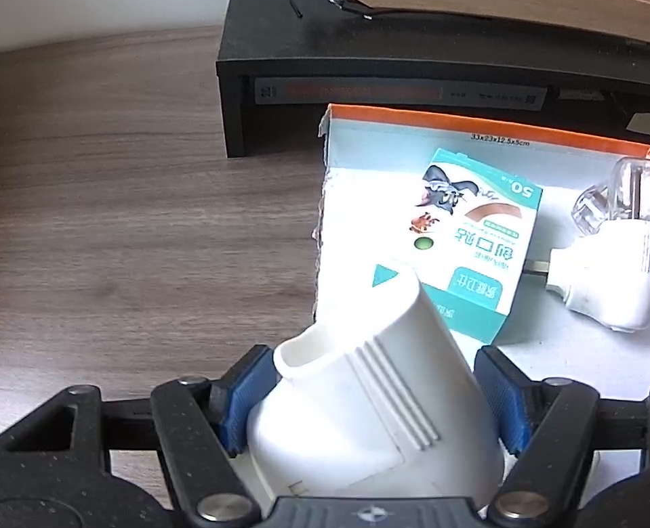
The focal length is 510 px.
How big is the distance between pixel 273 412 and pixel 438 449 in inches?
1.39

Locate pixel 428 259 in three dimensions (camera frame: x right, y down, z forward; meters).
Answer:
(0.050, -0.002, 0.243)

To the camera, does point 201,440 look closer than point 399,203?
Yes

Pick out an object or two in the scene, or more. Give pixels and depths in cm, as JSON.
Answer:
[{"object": "teal bandage carton", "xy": [466, 246], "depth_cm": 24.8}, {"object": "black monitor riser", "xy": [446, 40], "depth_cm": 30.2}, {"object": "white plug-in night light", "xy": [608, 267], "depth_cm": 23.0}, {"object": "white plastic cup", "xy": [371, 409], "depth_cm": 9.1}, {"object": "orange-rimmed box", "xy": [485, 128], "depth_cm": 29.2}]

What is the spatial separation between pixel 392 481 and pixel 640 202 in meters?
0.24

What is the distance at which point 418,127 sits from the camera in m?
0.30

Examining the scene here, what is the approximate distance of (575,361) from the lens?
0.797 feet

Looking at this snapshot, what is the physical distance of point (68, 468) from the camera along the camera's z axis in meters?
0.07

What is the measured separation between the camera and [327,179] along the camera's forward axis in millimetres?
320

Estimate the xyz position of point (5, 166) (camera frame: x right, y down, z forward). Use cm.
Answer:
(-24.6, -7.0, 32.4)

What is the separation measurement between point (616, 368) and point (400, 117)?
0.633 feet

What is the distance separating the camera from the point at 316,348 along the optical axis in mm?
109

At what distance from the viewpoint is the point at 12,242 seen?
0.28 metres

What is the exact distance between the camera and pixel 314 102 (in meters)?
0.37

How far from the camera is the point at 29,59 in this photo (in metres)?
0.42

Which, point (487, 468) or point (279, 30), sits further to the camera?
point (279, 30)

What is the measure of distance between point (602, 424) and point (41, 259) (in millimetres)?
299

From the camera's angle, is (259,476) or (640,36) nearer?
(259,476)
